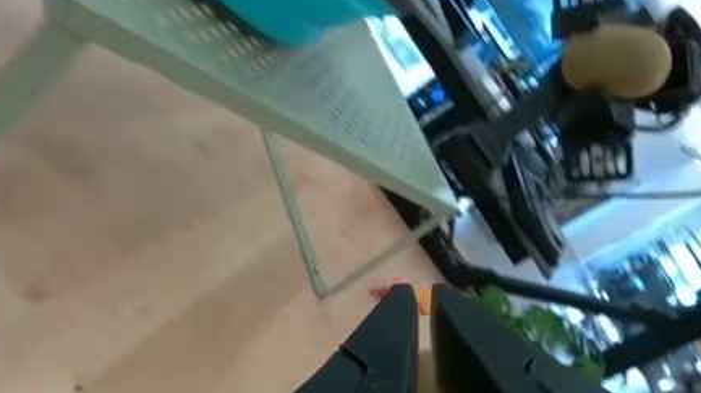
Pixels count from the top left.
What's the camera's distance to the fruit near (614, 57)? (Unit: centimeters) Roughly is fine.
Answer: approx. 39 centimeters
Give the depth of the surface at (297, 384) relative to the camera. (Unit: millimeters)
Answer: approx. 386 millimeters
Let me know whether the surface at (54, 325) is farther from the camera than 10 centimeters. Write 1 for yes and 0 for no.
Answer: 1
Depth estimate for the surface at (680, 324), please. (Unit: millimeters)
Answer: approx. 679 millimeters
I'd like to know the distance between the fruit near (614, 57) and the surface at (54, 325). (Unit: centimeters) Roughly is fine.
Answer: approx. 41 centimeters
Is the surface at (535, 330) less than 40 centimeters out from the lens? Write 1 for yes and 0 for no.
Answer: 0
